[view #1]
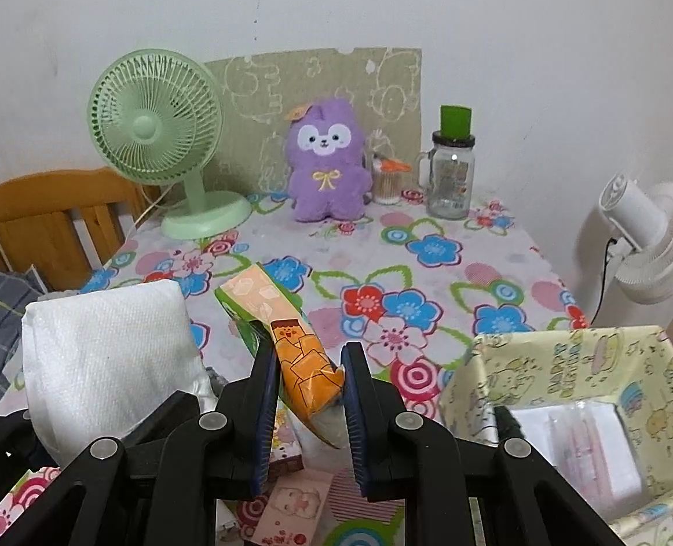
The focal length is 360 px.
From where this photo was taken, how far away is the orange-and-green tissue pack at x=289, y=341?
About 11.6 cm

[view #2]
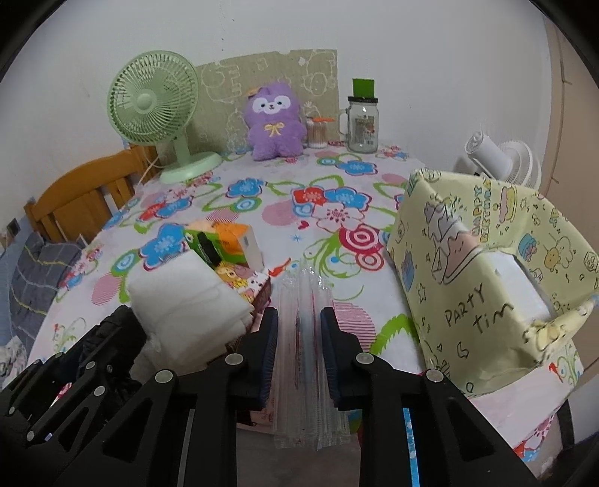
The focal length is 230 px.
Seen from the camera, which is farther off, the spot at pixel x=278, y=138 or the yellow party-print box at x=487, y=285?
The spot at pixel x=278, y=138

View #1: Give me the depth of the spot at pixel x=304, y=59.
About 57.1 cm

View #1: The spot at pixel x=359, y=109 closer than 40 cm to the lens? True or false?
False

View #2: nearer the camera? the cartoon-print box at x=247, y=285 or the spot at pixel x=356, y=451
The spot at pixel x=356, y=451

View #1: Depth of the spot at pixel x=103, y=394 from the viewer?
About 8.9 cm

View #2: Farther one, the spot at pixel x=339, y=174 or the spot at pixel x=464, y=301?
The spot at pixel x=339, y=174

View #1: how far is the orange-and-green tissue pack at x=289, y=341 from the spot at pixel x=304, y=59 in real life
About 61.7 cm

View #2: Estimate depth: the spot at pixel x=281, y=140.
About 47.7 cm

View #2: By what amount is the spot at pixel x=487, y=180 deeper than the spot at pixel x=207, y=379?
About 9.2 cm

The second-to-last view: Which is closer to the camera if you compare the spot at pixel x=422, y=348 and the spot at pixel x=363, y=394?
The spot at pixel x=363, y=394

